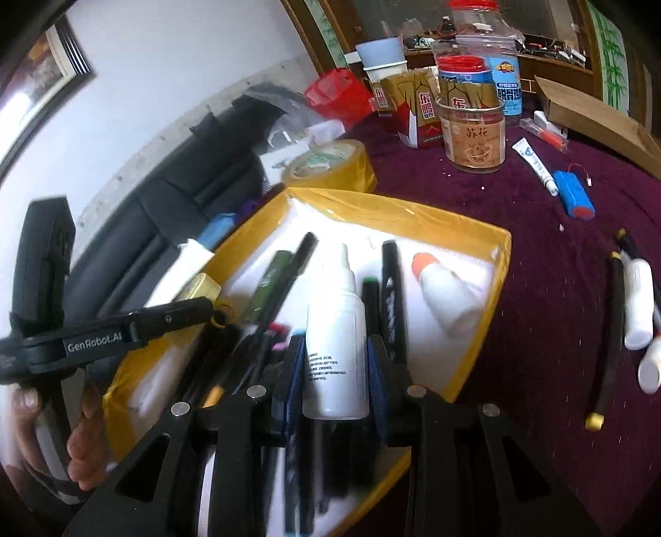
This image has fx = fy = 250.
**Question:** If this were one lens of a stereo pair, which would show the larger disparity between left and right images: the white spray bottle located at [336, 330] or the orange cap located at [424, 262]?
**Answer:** the white spray bottle

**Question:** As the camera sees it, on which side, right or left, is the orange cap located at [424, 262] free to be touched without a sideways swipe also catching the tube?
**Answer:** left

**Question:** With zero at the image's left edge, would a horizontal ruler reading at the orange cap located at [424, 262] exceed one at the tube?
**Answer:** no

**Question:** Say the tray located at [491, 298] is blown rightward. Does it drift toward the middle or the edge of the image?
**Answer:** the edge

